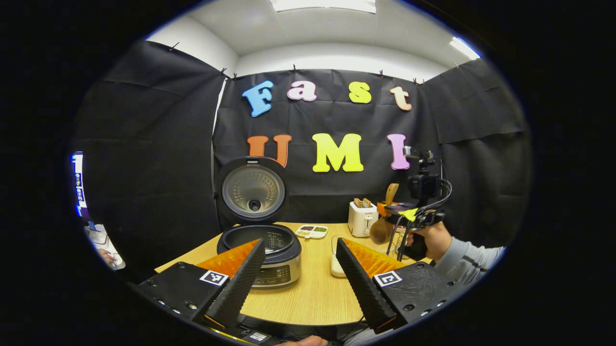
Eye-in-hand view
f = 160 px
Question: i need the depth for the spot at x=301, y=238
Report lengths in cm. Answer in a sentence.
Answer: It's roughly 65 centimeters from the lens.

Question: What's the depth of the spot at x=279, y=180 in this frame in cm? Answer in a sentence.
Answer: Its depth is about 45 centimeters.

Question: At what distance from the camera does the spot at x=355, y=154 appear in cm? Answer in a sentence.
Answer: I'd estimate 95 centimeters.

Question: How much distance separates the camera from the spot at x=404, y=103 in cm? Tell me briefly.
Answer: Around 92 centimeters.

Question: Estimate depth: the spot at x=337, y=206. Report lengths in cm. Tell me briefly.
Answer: 94 centimeters or so.

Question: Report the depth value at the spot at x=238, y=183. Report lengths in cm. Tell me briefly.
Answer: Estimated at 43 centimeters.

